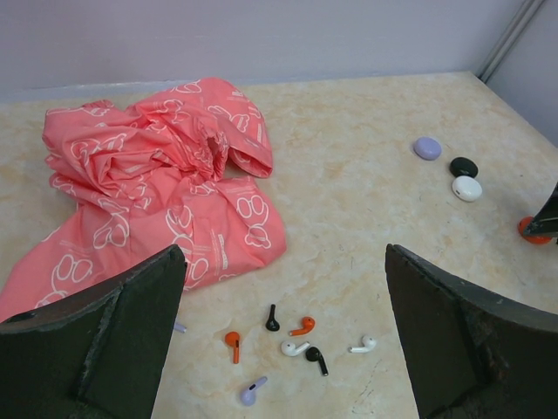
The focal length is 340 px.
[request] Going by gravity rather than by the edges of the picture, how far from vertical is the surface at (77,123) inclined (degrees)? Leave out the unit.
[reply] 81
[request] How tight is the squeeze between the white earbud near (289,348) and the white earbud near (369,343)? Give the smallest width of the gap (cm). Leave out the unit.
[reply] 4.7
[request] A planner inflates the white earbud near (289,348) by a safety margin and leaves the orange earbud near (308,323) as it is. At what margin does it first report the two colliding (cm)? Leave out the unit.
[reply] 0.9
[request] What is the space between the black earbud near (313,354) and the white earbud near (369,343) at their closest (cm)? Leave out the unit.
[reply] 3.4
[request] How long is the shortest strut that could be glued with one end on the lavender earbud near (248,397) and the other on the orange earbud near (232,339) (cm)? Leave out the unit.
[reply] 2.6
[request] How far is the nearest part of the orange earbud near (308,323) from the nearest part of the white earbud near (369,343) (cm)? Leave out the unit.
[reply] 4.7
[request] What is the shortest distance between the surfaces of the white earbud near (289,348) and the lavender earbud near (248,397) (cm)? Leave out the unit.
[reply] 3.2
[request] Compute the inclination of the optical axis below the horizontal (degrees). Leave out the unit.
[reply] 51
